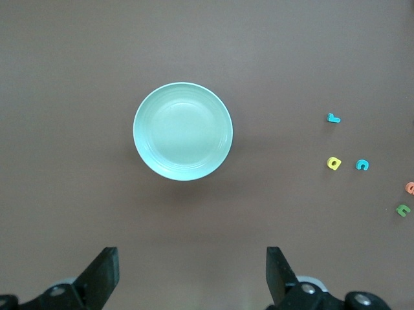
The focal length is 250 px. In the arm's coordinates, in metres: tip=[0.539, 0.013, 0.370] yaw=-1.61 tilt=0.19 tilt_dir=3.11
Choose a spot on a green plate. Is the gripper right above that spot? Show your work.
Green plate: at (183, 131)
Where the gripper would land: (203, 138)
Offset right in the picture ≈ -0.042 m
Offset up in the picture ≈ 0.016 m
Picture right, in the arm's axes = (cos(yaw), sin(yaw)) = (cos(-1.61), sin(-1.61)) = (-0.039, -0.999)
Picture up, in the arm's axes = (-sin(yaw), cos(yaw)) = (0.999, -0.039)
Move = offset right × picture right + offset up × picture up = -0.042 × (-0.039, -0.999) + 0.016 × (0.999, -0.039) = (0.018, 0.041) m
Goal = tip + move = (0.539, 0.013) + (0.018, 0.041) = (0.557, 0.054) m
Distance to move = √(0.018² + 0.041²) = 0.045 m
Lined up (within 0.02 m)? 0.045 ≥ 0.02, so no
